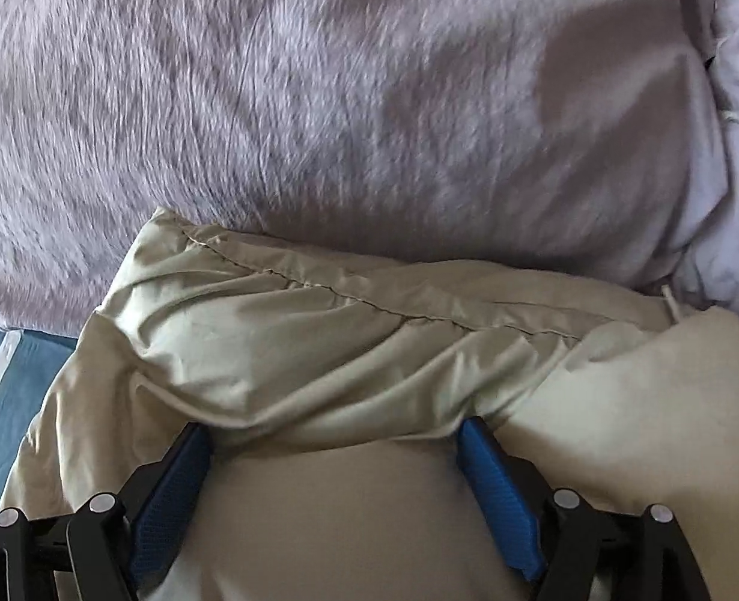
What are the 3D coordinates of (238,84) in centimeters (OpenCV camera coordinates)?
(-4.4, -7.7, 11.0)

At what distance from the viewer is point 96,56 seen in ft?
0.32

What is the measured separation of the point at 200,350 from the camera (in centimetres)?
10.6

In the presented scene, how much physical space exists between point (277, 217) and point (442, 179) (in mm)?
66

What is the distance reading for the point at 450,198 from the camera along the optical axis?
14.0 centimetres

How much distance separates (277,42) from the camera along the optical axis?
10.2cm

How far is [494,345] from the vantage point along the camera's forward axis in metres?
0.11

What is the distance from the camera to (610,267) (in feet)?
0.56

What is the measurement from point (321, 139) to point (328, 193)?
0.02 meters

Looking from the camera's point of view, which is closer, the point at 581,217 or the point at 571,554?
the point at 571,554

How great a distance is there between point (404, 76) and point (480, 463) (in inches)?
4.84

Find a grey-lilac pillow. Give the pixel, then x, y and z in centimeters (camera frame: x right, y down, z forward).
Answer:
[276, 105], at (-3.1, -6.9, 11.5)

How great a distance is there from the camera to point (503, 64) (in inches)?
4.10

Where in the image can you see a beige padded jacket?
(336,357)

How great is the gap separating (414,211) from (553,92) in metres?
0.07

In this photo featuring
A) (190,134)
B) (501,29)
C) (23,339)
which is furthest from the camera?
(23,339)

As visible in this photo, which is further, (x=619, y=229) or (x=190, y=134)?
(x=619, y=229)

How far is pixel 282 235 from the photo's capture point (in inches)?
5.92

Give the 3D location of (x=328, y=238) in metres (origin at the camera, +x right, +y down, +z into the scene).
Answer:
(-0.016, -0.025, 0.152)
